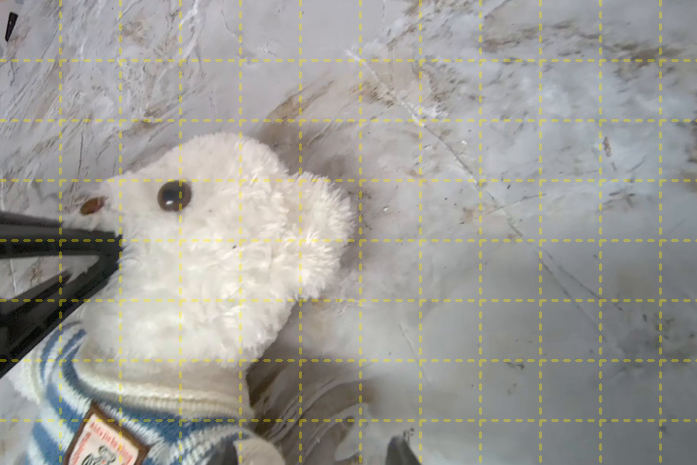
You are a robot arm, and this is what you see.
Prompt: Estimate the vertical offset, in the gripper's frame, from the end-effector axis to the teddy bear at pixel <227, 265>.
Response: Up by 0.2 cm

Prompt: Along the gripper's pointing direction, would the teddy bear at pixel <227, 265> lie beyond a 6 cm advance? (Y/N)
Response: Y

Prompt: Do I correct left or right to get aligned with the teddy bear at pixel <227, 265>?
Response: Left

